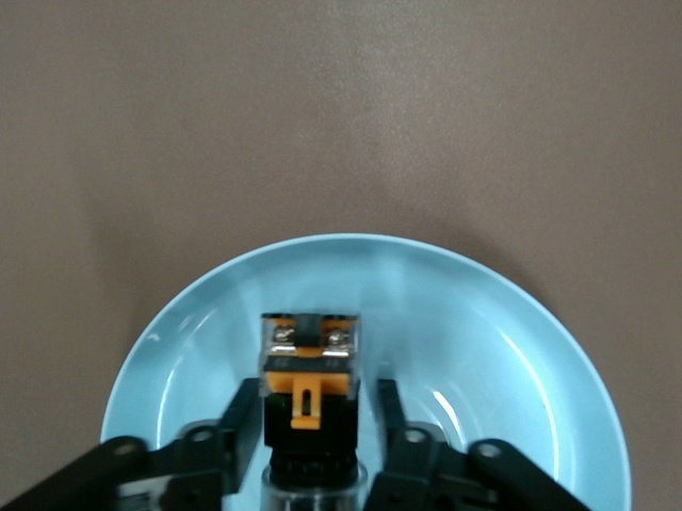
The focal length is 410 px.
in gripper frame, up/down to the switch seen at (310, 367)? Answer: Target offset 0.033 m up.
